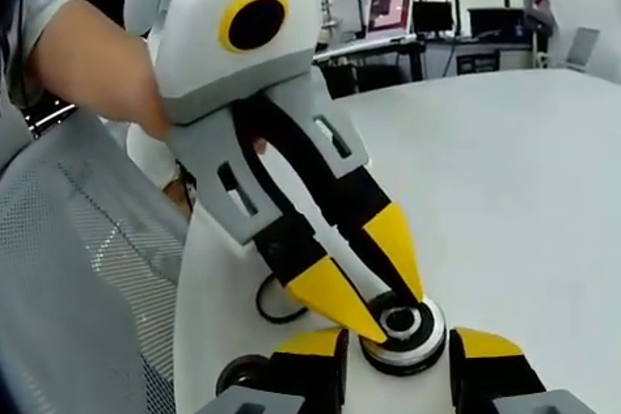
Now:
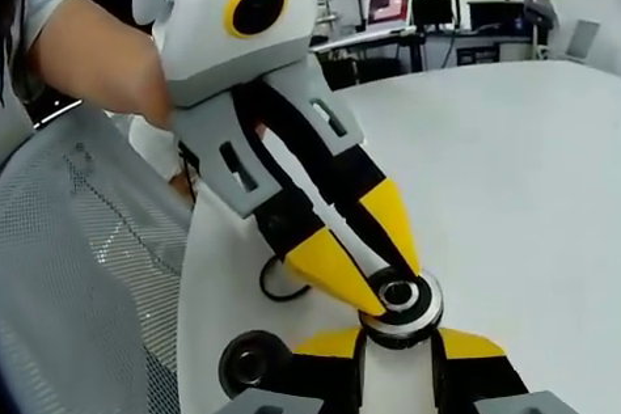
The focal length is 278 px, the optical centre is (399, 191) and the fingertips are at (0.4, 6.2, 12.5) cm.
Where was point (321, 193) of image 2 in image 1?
[323, 214]
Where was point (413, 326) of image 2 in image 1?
[415, 353]
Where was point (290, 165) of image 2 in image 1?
[291, 187]
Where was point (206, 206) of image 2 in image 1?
[202, 225]
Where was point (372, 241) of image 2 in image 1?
[375, 265]
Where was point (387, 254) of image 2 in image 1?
[389, 279]
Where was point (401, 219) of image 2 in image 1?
[405, 245]
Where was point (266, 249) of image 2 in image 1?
[264, 268]
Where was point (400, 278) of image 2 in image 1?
[402, 304]
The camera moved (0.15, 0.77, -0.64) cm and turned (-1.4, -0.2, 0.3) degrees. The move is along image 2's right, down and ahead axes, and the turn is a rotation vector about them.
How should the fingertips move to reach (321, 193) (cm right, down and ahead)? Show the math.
Same point in image 1: (323, 214)
Lens distortion: small
With the camera's turn undone = (323, 214) rotated by (1.4, 0.2, -0.3) degrees = (324, 208)
Parallax in y = 208 - 193 = 15 px
Pixels from centre = 208 - 191 = 17 px
Depth = (focal length * move down - pixels from centre * move ahead) / parallax = (278 * 0.77 - 17 * (-0.64)) / 15 = (214.06 - (-10.88)) / 15 = 224.94 / 15 = 15.0 cm
Right of the camera = (x - centre x) * depth / focal length = (321 - 399) * 15.0 / 278 = -4.2 cm
Down from the camera = (y - centre y) * depth / focal length = (193 - 191) * 15.0 / 278 = 0.1 cm
From the fingertips = (right, down, depth) - fingertips = (-4.2, 0.1, 15.0) - (0.4, 6.2, 12.5) = (-4.6, -6.1, 2.5) cm
Would the fingertips close on that exact spot? no
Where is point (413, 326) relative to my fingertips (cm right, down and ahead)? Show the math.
Same point in image 1: (415, 353)
Lens distortion: too large to triangulate
Depth ~ 11.3 cm
Right of the camera ~ 0.6 cm
Down from the camera ~ 6.0 cm
From the fingertips = (right, down, depth) - fingertips = (0.6, 6.0, 11.3) - (0.4, 6.2, 12.5) = (0.2, -0.2, -1.2) cm
Would the fingertips close on that exact spot? yes
